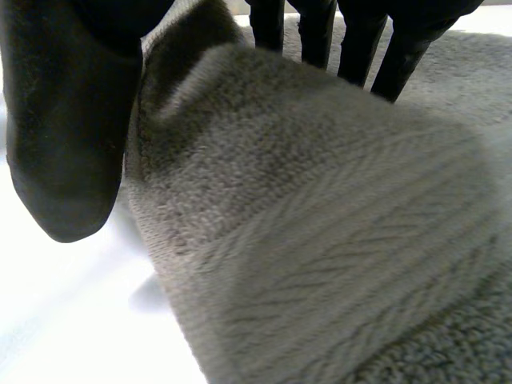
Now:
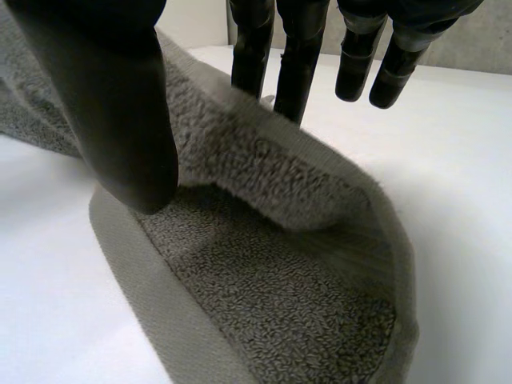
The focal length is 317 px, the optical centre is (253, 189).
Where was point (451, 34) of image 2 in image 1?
out of view
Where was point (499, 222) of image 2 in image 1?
out of view
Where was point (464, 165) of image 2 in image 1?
out of view
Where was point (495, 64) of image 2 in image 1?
out of view
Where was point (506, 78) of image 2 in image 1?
out of view
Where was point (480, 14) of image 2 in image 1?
out of view
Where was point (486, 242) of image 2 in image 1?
out of view
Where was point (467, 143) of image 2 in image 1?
out of view
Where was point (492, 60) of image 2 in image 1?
out of view
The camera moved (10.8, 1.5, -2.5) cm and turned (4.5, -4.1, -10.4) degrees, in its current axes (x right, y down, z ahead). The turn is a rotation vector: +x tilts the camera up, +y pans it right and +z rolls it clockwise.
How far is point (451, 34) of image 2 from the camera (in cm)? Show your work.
Same point in image 1: out of view, so can't triangulate
Depth by eye: about 57.2 cm
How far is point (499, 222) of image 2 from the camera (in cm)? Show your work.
Same point in image 1: out of view, so can't triangulate
Depth by eye: about 19.2 cm
